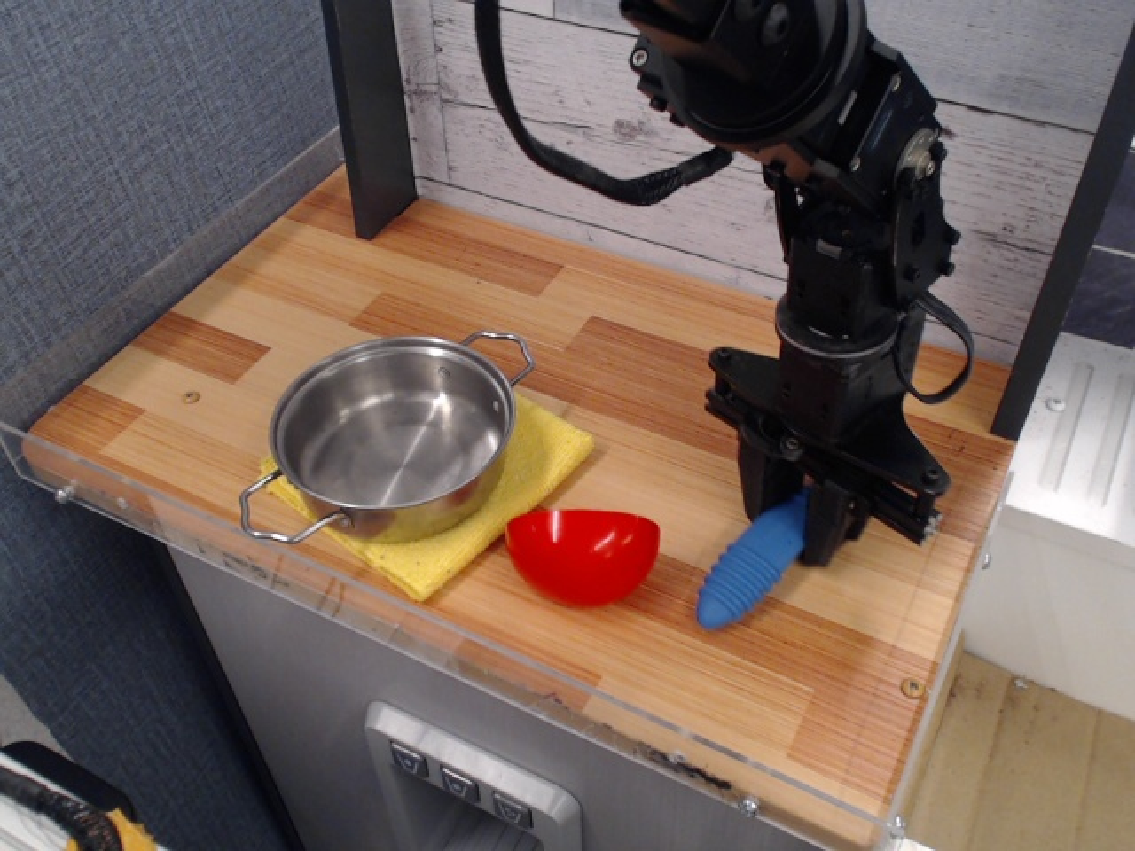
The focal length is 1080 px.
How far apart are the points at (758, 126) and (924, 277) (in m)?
0.121
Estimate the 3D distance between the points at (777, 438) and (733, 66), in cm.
20.6
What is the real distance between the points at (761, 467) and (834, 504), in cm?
3.4
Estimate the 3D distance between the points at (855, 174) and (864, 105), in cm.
1.7
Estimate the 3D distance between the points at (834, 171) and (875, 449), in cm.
13.0
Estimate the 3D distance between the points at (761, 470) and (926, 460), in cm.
6.6
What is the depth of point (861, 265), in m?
0.325
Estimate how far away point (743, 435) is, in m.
0.410
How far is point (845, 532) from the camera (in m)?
0.396
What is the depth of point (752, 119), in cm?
24.6
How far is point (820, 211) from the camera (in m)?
0.342
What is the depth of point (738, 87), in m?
0.240
